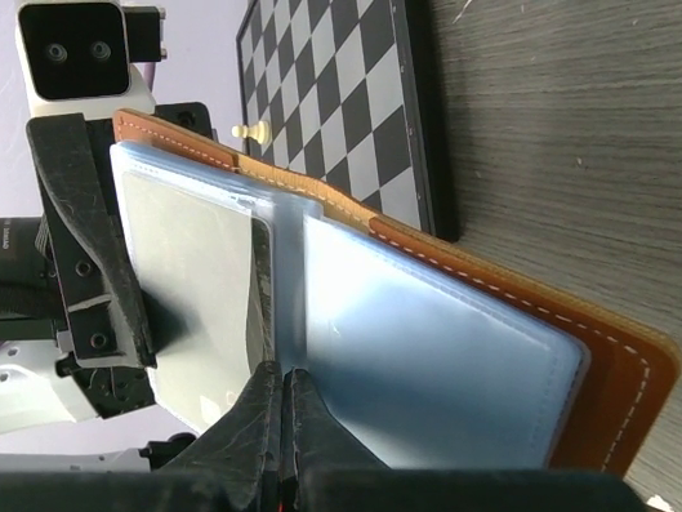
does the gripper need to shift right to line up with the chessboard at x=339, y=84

Yes.

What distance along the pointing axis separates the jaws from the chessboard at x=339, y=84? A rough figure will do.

Approximately 27 cm.

